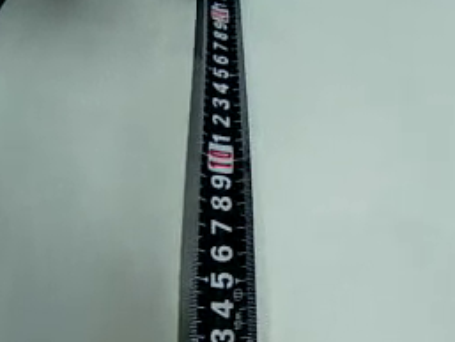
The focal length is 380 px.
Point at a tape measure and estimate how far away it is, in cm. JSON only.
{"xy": [218, 314], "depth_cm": 12.8}
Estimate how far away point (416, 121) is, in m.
0.170
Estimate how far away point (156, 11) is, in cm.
20.2
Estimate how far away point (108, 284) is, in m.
0.143
